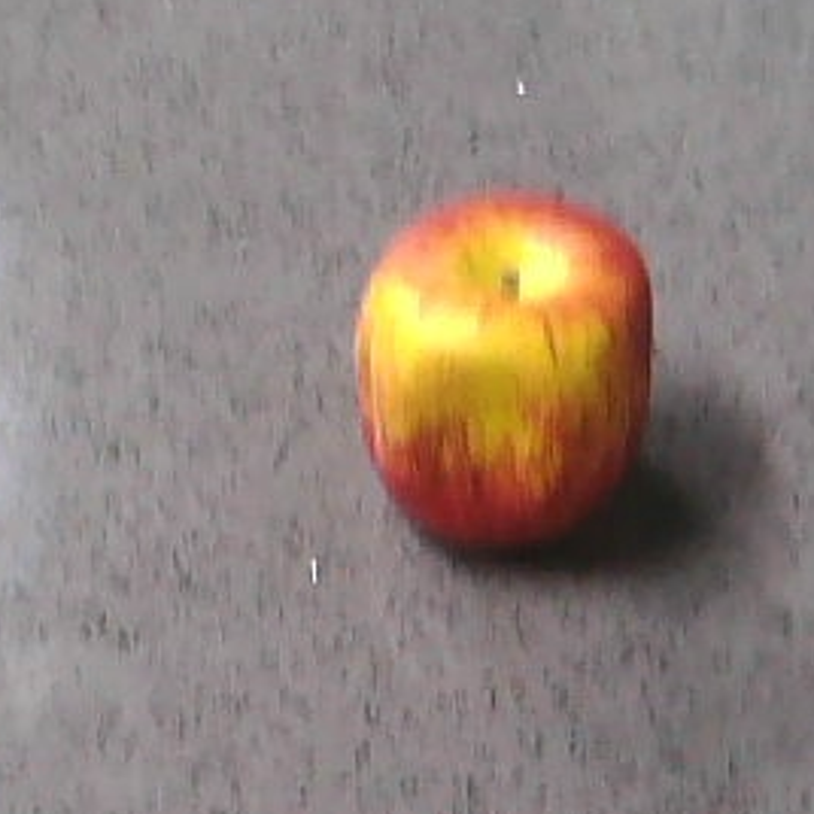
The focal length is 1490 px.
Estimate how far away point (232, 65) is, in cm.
50.9
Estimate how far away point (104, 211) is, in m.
0.462
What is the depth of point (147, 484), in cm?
38.3
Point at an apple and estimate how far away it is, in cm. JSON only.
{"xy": [502, 317], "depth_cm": 31.2}
